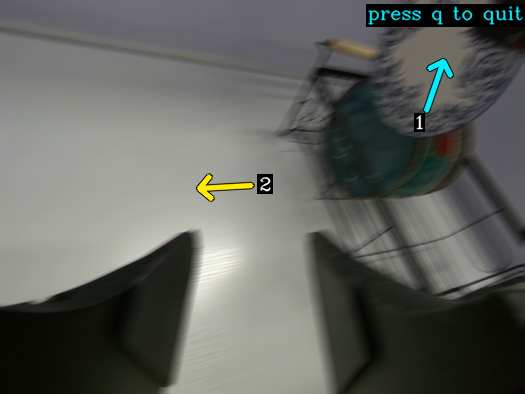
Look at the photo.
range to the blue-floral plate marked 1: 39.1 centimeters.
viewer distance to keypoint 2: 49.2 centimeters.
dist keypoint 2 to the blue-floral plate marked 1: 36.9 centimeters.
